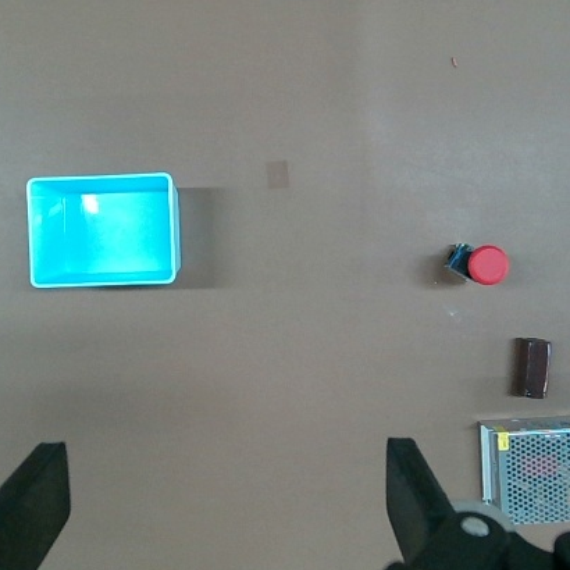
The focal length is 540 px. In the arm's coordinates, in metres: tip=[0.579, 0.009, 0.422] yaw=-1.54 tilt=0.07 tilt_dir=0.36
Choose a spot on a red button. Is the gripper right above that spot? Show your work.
Red button: pixel (487, 264)
Going straight down, the gripper lands at: (265, 298)
Gap right in the picture ≈ 0.220 m
Gap up in the picture ≈ 0.037 m
Picture right, in the arm's axes = (cos(yaw), sin(yaw)) = (cos(-1.54), sin(-1.54)) = (0.031, -1.000)
Picture up, in the arm's axes = (-sin(yaw), cos(yaw)) = (1.000, 0.031)
Move = gap right * picture right + gap up * picture up = 0.220 * (0.031, -1.000) + 0.037 * (1.000, 0.031) = (0.044, -0.219) m
Target = tip + move = (0.579, 0.009) + (0.044, -0.219) = (0.623, -0.210) m
Length of the move = sqrt(0.044^2 + (-0.219)^2) = 0.223 m
Lined up (within 0.02 m)? 0.223 >= 0.02, so no
